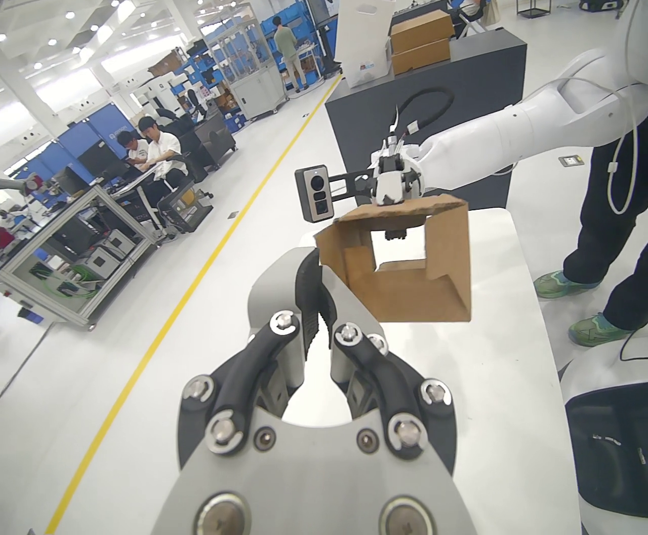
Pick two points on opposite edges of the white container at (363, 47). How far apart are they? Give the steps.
Physical size: about 21.1 cm
Opposite edges: (336, 40), (390, 45)
Size in the image = sqrt((390 - 336)^2 + (45 - 40)^2) = 54 px
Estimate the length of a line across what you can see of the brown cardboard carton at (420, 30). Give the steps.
Physical size: about 21.1 cm
Opposite edges: (391, 40), (451, 21)
Size in the image = sqrt((451 - 391)^2 + (40 - 21)^2) = 63 px
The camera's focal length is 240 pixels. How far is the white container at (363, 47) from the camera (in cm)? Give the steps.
Depth = focal length * physical size / size in the image = 240 * 21.1 / 54 = 93.8 cm
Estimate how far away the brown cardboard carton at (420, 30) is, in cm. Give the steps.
Depth = focal length * physical size / size in the image = 240 * 21.1 / 63 = 80.4 cm
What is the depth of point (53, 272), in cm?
213.5
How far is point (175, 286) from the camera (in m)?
2.215
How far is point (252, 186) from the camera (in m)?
3.035
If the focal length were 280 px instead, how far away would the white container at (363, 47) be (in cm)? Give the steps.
Depth = focal length * physical size / size in the image = 280 * 21.1 / 54 = 109.4 cm
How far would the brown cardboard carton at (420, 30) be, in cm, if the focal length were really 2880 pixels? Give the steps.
Depth = focal length * physical size / size in the image = 2880 * 21.1 / 63 = 964.6 cm
